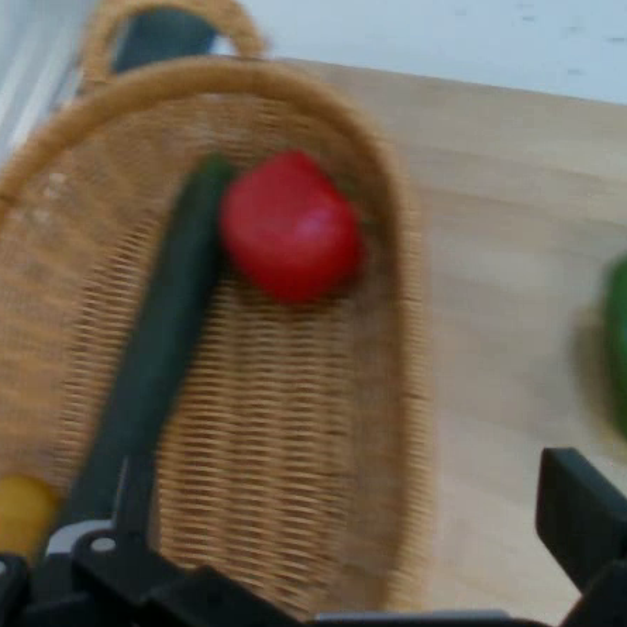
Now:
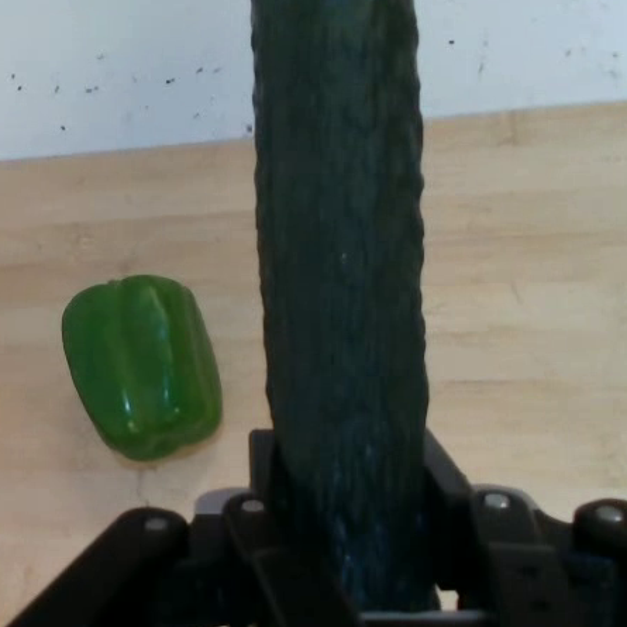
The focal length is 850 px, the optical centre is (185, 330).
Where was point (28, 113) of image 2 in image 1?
[540, 44]
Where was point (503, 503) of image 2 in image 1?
out of view
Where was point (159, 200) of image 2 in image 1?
out of view
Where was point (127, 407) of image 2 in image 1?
out of view
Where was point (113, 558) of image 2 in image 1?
on the gripper
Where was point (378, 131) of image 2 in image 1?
out of view
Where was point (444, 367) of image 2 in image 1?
out of view
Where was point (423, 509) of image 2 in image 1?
out of view
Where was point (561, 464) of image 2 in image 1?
out of view
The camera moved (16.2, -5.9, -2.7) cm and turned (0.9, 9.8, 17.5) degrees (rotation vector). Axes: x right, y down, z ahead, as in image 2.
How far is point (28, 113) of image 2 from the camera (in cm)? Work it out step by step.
Match in image 1: (540, 44)
Lens distortion: small
With the camera's turn undone = (540, 44) rotated by (-0.9, -9.8, -17.5) degrees = (287, 4)
Parallax in x = 287 - 28 = 259 px
Pixels from centre = 287 - 185 = 102 px
Depth = (focal length × move right - pixels from centre × move ahead) / parallax = (850 × 16.2 - 102 × (-2.7)) / 259 = (13770 - (-275.4)) / 259 = 14045.4 / 259 = 54.2 cm
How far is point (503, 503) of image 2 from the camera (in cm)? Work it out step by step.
Match in image 1: out of view, so can't triangulate
Estimated depth ≈ 13.5 cm
